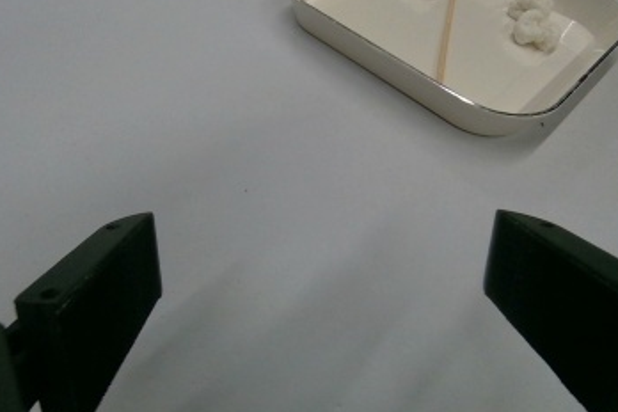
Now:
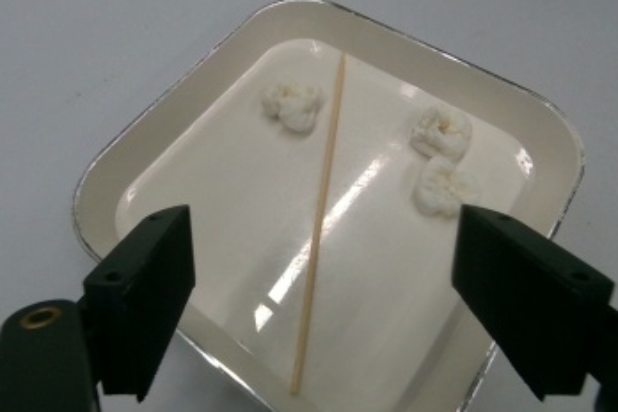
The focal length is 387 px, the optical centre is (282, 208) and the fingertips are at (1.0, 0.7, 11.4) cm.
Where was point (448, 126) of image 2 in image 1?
out of view
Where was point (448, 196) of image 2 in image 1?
[541, 29]
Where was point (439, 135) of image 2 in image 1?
[534, 0]
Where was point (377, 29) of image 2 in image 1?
out of view
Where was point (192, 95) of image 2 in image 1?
out of view
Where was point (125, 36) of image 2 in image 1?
out of view
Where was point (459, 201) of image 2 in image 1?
[548, 31]
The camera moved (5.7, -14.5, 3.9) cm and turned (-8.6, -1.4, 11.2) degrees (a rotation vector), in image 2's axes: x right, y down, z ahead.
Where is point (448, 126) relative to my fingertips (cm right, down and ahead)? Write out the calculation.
In image 1: out of view, so can't triangulate
Estimated depth ≈ 15.5 cm
Right of the camera = (x − centre x) × depth / focal length = (448 − 282) × 15.5 / 387 = 6.6 cm
Down from the camera = (y − centre y) × depth / focal length = (126 − 208) × 15.5 / 387 = -3.3 cm
Offset = (right, down, depth) − fingertips = (6.6, -3.3, 15.5) − (1.0, 0.7, 11.4) = (5.6, -4.0, 4.1) cm
Is that point where the fingertips would close? no
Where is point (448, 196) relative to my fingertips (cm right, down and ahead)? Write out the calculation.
In image 1: (541, 29)
Lens distortion: small
Without the rotation = (541, 29) rotated by (8.6, 1.4, -11.2) degrees = (531, -107)
Shift in y = -107 − 196 = -303 px
Pixels from centre = -107 − 208 = -315 px
Depth = (focal length × move down − pixels from centre × move ahead) / shift = (387 × (-14.5) − (-315) × 3.9) / (-303) = (-5611.5 − (-1228.5)) / (-303) = -4383 / (-303) = 14.5 cm
Right of the camera = (x − centre x) × depth / focal length = (448 − 282) × 14.5 / 387 = 6.2 cm
Down from the camera = (y − centre y) × depth / focal length = (196 − 208) × 14.5 / 387 = -0.4 cm
Offset = (right, down, depth) − fingertips = (6.2, -0.4, 14.5) − (1.0, 0.7, 11.4) = (5.2, -1.1, 3.1) cm
Is that point where the fingertips would close? no
